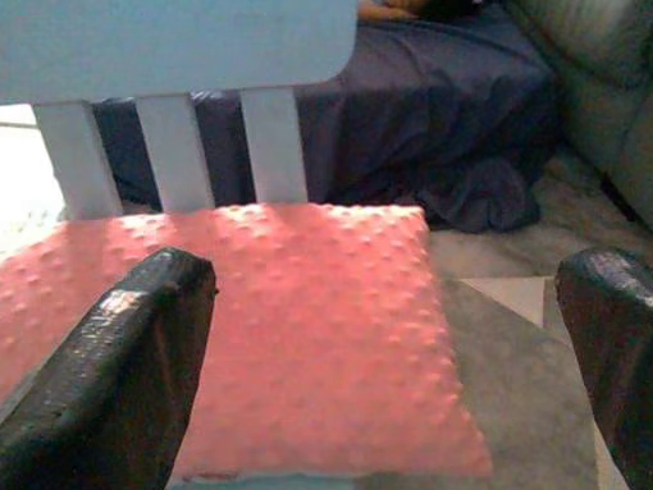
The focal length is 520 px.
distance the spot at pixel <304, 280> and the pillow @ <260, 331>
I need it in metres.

approx. 0.051 meters

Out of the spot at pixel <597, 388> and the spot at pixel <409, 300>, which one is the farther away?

the spot at pixel <409, 300>

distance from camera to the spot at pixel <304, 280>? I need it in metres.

approx. 0.388 meters

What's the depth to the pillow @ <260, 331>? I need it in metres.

approx. 0.363 meters

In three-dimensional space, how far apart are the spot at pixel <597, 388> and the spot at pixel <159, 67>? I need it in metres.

approx. 0.400 meters

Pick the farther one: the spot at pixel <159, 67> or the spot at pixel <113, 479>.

the spot at pixel <159, 67>

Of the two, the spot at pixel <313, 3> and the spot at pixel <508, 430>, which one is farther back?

the spot at pixel <508, 430>

